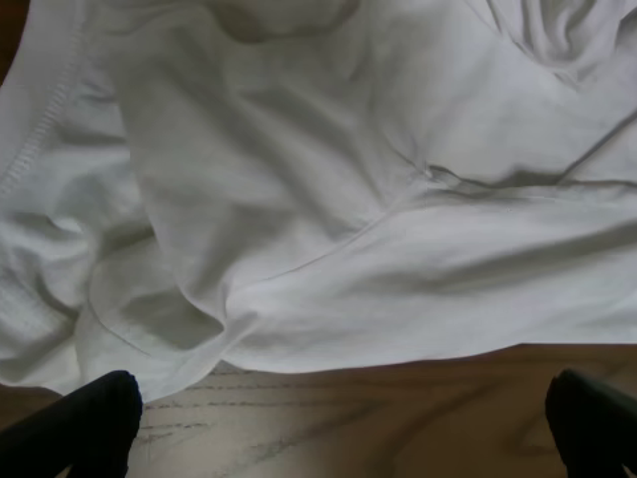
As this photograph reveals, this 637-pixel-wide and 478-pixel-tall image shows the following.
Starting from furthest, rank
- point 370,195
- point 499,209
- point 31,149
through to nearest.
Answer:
point 499,209 → point 370,195 → point 31,149

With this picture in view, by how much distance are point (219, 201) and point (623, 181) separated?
10.34 inches

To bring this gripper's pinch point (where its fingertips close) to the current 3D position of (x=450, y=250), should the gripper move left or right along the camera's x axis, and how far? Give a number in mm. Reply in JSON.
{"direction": "right", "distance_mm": 72}

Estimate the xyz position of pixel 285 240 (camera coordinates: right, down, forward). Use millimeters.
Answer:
(-15, 1, 201)

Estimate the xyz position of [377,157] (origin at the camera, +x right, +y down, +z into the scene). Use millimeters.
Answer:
(32, -44, 230)

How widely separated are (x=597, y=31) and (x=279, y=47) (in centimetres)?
20.2

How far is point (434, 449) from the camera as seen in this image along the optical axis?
264mm

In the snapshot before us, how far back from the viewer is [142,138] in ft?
0.609

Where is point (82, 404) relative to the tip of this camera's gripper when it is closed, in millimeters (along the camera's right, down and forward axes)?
(-47, -5, -17)

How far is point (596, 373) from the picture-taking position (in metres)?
0.295

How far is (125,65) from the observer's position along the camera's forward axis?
7.51 inches

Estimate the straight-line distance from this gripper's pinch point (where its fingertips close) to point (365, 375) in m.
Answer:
0.158

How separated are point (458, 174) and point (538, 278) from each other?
80 millimetres

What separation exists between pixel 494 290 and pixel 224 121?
0.576 feet

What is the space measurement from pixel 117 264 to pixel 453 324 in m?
0.169

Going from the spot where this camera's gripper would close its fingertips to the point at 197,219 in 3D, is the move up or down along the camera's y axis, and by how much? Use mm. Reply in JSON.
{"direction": "up", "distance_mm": 42}

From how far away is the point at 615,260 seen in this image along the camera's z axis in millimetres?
255

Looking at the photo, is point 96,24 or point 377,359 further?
point 377,359

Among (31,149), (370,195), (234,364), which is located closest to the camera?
(31,149)

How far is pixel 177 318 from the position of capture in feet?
0.590

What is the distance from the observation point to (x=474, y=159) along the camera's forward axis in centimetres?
24.6

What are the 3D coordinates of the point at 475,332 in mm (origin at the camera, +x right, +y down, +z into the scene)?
(89, 53, 239)

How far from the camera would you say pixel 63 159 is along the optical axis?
189 millimetres

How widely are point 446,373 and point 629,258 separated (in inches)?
5.40

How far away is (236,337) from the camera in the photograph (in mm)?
206

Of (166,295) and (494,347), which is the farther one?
(494,347)

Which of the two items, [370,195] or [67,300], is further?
[370,195]
